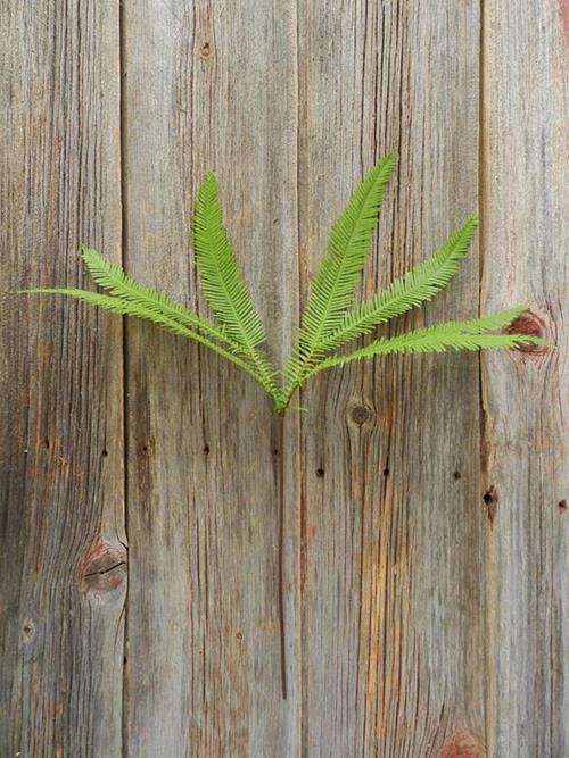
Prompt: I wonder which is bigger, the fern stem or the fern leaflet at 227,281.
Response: fern stem

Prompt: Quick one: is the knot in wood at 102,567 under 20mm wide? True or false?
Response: false

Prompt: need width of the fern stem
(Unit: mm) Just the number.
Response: 5

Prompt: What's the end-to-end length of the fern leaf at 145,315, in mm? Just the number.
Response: 242

